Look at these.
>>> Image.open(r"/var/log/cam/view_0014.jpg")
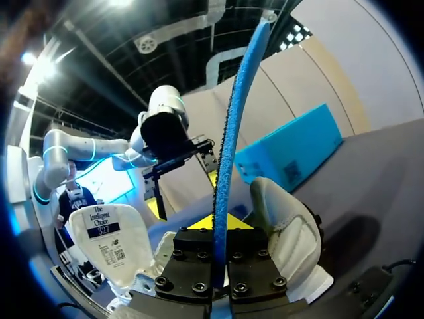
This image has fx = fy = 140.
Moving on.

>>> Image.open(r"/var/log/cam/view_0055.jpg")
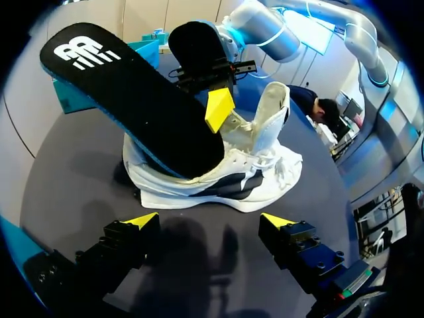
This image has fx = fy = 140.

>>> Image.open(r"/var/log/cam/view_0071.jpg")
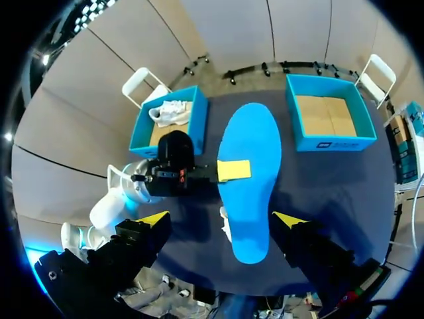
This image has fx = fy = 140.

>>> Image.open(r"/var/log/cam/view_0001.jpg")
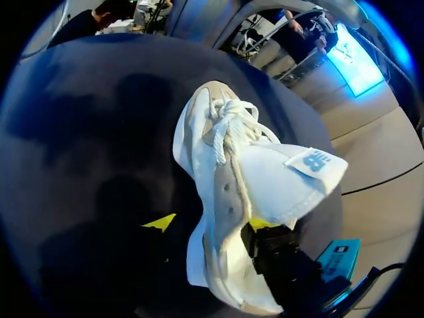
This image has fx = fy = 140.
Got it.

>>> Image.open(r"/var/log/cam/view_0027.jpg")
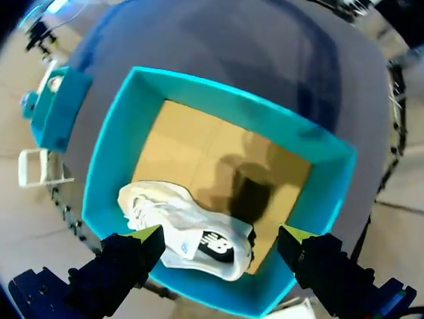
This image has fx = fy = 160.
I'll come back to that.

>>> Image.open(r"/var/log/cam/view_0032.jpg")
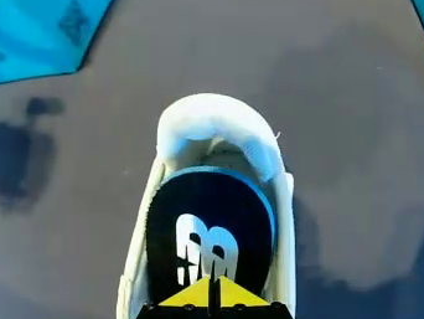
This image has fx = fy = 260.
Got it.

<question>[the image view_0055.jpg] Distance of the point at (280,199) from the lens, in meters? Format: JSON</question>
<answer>{"value_m": 0.23}</answer>
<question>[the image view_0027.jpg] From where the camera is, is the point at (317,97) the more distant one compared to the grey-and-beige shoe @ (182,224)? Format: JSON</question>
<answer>{"value": true}</answer>
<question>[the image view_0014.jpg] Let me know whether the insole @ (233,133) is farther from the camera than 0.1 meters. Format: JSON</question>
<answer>{"value": false}</answer>
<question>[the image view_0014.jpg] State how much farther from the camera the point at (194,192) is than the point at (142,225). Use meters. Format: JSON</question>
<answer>{"value_m": 1.57}</answer>
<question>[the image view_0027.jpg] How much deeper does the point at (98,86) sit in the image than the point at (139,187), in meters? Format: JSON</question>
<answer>{"value_m": 0.14}</answer>
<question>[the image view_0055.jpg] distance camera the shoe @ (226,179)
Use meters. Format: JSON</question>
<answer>{"value_m": 0.15}</answer>
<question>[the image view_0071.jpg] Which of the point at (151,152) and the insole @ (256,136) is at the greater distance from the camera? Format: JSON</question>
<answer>{"value": "point at (151,152)"}</answer>
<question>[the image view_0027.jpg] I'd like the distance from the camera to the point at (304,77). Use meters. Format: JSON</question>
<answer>{"value_m": 0.30}</answer>
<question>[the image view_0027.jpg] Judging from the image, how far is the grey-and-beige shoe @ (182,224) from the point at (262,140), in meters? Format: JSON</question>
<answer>{"value_m": 0.21}</answer>
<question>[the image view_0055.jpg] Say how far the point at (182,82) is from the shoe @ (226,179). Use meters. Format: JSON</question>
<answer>{"value_m": 0.14}</answer>
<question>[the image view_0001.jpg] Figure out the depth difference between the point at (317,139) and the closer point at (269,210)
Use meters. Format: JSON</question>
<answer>{"value_m": 0.38}</answer>
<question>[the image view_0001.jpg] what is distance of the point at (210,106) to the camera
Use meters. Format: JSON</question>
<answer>{"value_m": 0.12}</answer>
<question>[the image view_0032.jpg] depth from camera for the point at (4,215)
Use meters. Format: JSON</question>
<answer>{"value_m": 0.22}</answer>
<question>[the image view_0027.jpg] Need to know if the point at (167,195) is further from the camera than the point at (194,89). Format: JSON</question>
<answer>{"value": true}</answer>
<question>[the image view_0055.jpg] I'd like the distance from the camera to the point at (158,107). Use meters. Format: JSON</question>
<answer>{"value_m": 0.09}</answer>
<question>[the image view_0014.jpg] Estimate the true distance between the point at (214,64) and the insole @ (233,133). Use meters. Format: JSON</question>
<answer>{"value_m": 5.38}</answer>
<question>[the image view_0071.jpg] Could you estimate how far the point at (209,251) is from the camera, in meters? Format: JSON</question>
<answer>{"value_m": 0.51}</answer>
